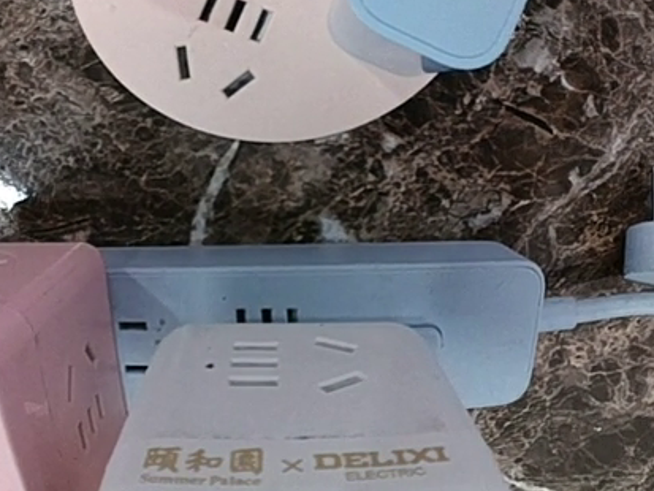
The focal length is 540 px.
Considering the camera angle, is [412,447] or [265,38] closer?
[412,447]

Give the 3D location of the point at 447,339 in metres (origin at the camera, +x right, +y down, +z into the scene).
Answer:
(0.032, 0.025, 0.139)

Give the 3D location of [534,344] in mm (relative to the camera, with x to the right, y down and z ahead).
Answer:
(58, 27, 142)

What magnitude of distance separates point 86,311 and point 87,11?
0.07 meters

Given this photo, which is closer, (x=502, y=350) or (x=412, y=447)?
(x=412, y=447)

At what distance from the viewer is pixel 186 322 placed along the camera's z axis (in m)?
0.13

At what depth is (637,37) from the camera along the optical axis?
0.15m

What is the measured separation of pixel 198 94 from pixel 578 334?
144 mm

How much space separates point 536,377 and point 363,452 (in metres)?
0.13

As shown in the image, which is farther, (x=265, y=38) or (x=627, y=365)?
(x=627, y=365)

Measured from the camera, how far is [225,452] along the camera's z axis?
0.07m

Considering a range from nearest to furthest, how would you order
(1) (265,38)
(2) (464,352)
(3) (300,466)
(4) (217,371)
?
(3) (300,466)
(4) (217,371)
(1) (265,38)
(2) (464,352)

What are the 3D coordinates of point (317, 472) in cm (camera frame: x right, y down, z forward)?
(-0.1, 2.8, 6.4)

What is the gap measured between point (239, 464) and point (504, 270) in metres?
0.09

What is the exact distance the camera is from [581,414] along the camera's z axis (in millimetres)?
183

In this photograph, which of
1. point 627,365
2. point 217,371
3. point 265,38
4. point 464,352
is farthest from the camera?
point 627,365

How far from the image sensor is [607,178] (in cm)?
15.8

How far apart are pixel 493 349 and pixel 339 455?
3.35 inches

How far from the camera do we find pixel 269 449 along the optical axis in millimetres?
68

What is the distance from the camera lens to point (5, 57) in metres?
0.14

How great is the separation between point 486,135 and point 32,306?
0.13m

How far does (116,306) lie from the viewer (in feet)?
0.43

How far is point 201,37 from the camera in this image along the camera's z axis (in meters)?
0.11
